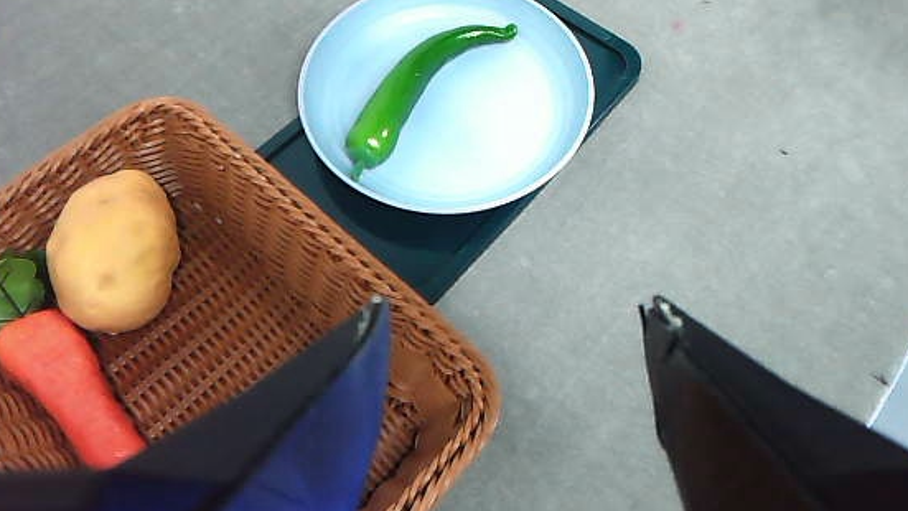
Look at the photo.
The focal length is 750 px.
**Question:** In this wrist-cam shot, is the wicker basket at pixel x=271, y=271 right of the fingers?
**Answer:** No.

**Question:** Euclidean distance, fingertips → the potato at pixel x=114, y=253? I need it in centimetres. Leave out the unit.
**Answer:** 34.5

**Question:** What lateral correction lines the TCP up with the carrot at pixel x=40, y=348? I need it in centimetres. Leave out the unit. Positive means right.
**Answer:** -24.6

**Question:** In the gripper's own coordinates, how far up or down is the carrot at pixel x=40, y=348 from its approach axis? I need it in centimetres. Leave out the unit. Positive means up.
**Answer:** -14.8

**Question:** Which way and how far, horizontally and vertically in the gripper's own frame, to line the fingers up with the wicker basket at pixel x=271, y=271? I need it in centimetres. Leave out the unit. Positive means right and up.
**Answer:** (-15.0, -14.1)

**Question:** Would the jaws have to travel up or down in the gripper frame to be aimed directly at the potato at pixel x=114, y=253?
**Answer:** down

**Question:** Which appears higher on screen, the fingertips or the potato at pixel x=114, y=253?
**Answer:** The potato at pixel x=114, y=253.

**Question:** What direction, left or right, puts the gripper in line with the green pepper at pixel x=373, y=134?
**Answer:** left

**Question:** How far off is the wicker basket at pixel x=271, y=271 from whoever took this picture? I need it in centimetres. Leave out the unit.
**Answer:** 44.8

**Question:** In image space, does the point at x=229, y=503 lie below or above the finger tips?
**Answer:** Below.

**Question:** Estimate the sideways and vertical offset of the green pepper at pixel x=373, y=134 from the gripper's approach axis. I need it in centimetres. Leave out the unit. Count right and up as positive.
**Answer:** (-9.6, -7.6)

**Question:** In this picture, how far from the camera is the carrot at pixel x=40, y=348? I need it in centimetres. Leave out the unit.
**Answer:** 38.3

